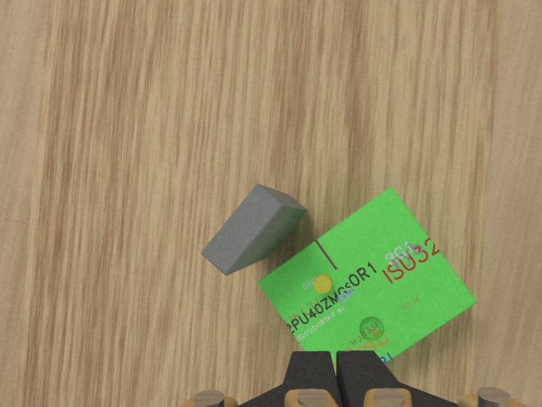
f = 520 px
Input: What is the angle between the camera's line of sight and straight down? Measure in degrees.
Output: 9
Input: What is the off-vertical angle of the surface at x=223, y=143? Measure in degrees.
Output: 90
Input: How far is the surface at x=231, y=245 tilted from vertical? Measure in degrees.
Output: 90
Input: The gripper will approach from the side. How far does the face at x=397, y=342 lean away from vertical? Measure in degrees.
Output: 90
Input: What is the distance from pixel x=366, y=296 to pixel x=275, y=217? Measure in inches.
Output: 3
